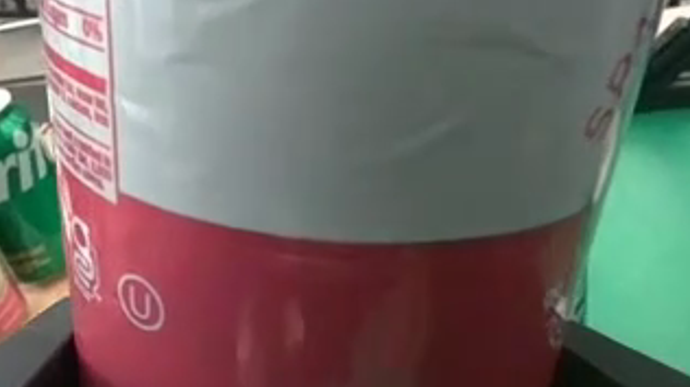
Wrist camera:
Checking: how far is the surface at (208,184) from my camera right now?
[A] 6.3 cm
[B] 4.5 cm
A
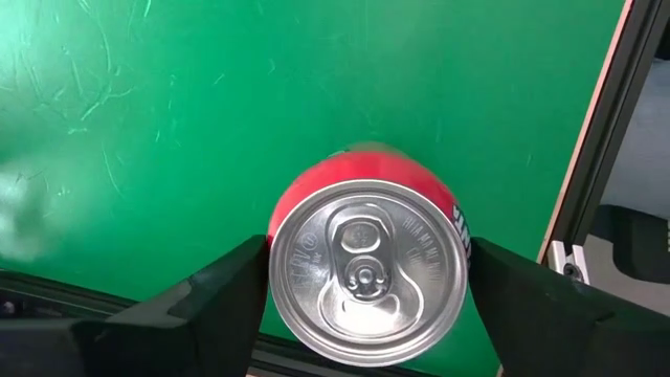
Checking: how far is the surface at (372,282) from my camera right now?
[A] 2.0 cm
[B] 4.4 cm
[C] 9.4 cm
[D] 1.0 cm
C
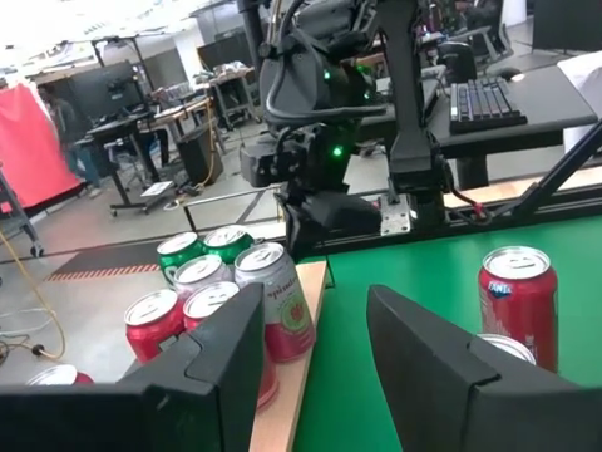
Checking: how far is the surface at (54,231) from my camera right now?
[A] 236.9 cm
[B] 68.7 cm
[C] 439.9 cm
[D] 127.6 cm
C
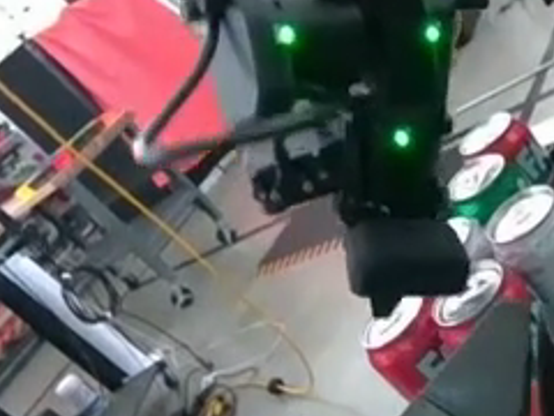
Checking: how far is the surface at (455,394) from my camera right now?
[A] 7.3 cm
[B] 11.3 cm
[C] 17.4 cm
A
